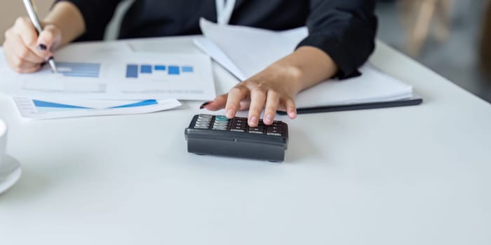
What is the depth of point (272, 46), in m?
0.812
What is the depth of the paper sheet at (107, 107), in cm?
65.6
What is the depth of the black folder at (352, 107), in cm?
69.5
